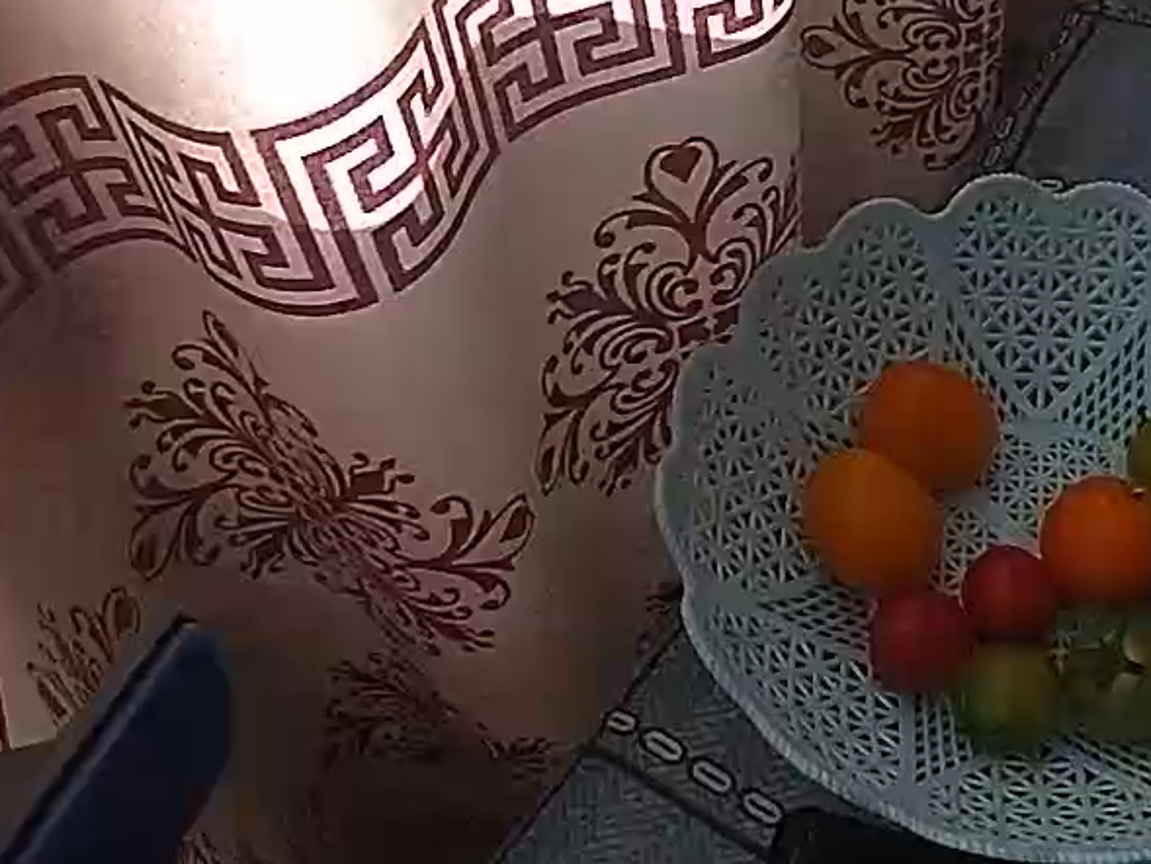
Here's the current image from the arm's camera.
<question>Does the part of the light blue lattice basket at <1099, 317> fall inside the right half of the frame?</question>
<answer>yes</answer>
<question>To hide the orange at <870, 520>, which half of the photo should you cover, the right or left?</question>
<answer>right</answer>
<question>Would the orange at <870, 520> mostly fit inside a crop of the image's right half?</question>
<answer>yes</answer>
